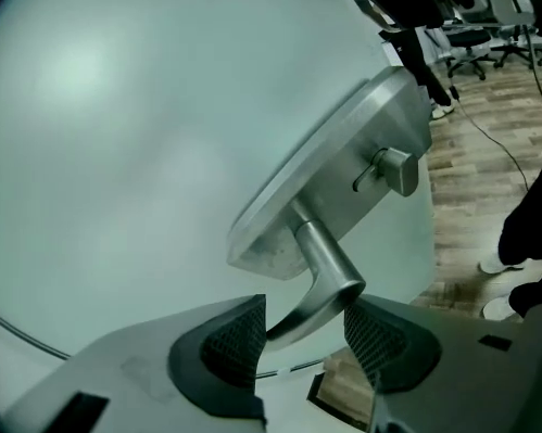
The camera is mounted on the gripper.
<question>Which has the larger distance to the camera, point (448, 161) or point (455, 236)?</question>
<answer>Point (448, 161).</answer>
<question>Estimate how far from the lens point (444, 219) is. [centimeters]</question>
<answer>About 62.3cm.</answer>
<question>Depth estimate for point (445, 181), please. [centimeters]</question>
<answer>About 67.0cm.</answer>
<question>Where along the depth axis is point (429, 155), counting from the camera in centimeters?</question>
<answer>About 81.5cm.</answer>
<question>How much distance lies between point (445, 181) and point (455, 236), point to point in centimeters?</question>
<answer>About 38.1cm.</answer>
